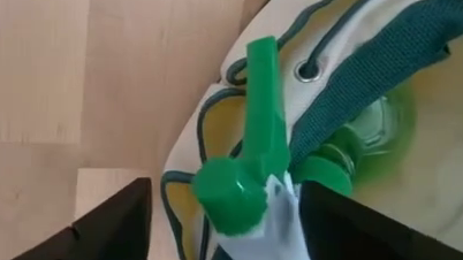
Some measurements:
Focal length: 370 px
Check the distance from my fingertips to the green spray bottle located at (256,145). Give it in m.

0.019

